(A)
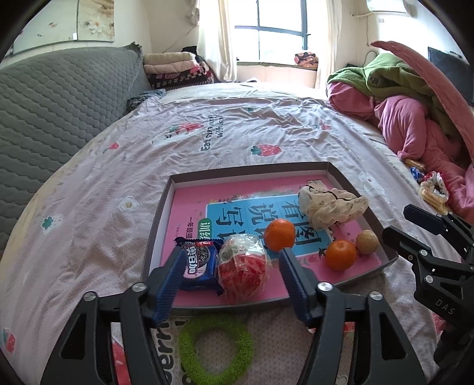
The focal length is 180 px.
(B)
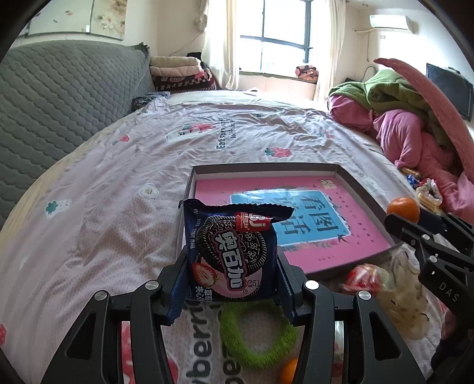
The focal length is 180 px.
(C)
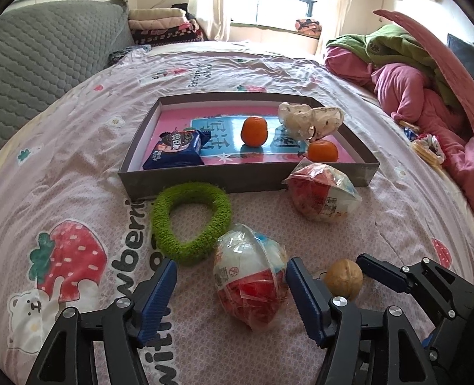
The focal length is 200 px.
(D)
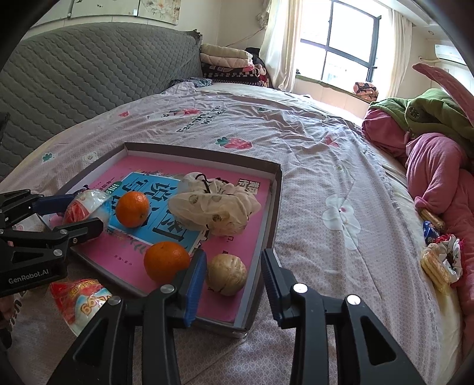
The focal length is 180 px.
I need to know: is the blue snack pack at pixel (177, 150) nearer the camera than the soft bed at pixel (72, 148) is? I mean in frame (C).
Yes.
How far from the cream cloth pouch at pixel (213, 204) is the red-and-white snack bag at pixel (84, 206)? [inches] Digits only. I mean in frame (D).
5.3
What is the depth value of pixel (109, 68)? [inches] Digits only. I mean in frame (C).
25.7
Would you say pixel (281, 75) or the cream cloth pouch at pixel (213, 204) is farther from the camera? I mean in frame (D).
pixel (281, 75)
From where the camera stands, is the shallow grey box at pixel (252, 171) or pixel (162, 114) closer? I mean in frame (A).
shallow grey box at pixel (252, 171)
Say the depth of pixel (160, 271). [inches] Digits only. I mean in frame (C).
3.8
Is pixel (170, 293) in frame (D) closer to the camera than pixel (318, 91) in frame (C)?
Yes.
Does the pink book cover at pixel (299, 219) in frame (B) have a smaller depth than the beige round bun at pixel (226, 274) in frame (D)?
No.
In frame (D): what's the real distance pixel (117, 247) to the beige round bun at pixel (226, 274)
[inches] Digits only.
4.9
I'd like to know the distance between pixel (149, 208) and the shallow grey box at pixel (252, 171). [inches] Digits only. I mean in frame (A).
7.5
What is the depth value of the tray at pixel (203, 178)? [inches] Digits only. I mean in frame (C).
7.4
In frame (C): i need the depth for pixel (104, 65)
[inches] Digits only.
33.0
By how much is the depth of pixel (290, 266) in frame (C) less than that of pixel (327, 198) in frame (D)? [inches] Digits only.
5.8
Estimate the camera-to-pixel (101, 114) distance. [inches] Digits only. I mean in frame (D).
22.4
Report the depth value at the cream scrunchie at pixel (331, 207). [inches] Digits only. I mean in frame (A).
8.0
